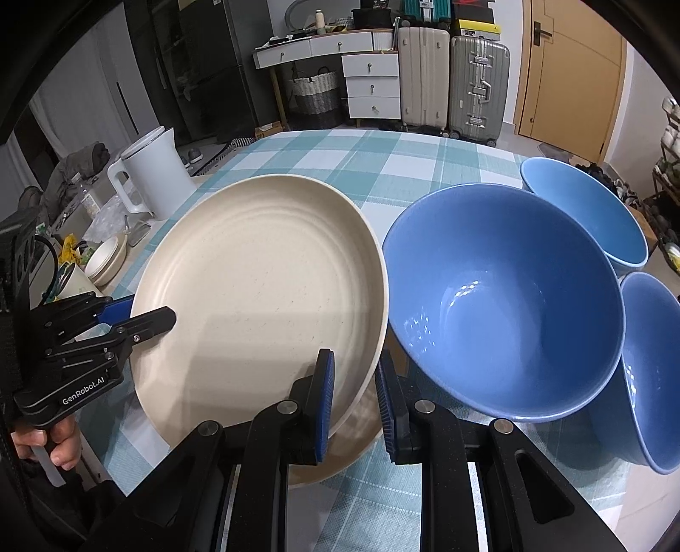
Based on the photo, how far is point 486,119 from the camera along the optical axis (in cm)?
128.9

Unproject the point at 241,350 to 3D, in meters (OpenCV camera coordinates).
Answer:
(-0.070, 0.037, 0.151)

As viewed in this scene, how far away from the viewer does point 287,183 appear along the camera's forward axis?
0.551ft

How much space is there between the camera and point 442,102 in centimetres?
132.8

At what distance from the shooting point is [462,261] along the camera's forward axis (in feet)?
0.693

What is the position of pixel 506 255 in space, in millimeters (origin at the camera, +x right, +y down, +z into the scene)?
(139, -33, 205)

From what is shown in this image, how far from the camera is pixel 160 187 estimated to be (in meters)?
0.507

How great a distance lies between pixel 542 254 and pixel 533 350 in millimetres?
84

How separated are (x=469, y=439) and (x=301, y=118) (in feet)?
7.598

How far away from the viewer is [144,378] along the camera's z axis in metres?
0.134

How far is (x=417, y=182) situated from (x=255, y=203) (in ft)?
0.877

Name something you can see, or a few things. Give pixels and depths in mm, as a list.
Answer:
- large bowl (502, 297): 211 mm

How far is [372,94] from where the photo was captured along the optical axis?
1445 millimetres

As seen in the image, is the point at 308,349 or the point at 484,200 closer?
the point at 308,349

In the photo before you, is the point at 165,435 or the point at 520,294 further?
the point at 520,294

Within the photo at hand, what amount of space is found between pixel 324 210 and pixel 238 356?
0.359ft

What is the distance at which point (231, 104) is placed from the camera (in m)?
1.684

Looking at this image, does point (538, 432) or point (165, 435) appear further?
point (538, 432)
